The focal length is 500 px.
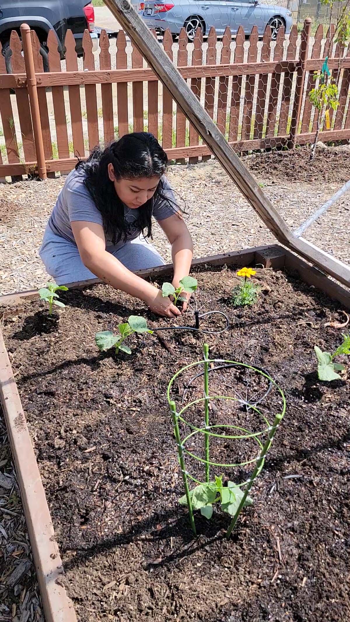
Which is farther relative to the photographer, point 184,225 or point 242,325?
point 184,225

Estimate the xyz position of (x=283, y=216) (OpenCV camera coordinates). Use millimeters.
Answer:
(1060, -919, 4840)

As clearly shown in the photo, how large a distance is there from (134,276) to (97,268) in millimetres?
181

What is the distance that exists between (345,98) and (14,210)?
4.67 meters

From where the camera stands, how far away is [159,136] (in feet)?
22.2

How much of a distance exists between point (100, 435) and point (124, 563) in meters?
0.47

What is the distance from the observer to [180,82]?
2277mm

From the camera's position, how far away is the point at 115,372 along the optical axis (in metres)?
2.02

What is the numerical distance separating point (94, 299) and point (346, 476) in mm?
1420

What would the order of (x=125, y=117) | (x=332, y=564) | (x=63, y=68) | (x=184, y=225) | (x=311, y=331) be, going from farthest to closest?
(x=63, y=68)
(x=125, y=117)
(x=184, y=225)
(x=311, y=331)
(x=332, y=564)

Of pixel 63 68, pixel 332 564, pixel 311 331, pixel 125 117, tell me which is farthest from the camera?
pixel 63 68

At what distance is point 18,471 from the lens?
65.1 inches

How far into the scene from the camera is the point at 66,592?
128 cm

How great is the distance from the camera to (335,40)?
5.77 metres

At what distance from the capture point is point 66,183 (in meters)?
2.47

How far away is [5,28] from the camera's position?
309 inches

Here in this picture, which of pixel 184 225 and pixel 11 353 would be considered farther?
pixel 184 225

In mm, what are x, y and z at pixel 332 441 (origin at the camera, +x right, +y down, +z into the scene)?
(539, 447, 1701)

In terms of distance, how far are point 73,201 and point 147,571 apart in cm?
165

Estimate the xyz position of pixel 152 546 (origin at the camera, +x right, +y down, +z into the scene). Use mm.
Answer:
(-65, 667, 1404)

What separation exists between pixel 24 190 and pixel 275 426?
4.90 meters

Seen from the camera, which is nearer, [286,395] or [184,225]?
[286,395]

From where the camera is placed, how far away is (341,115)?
683cm
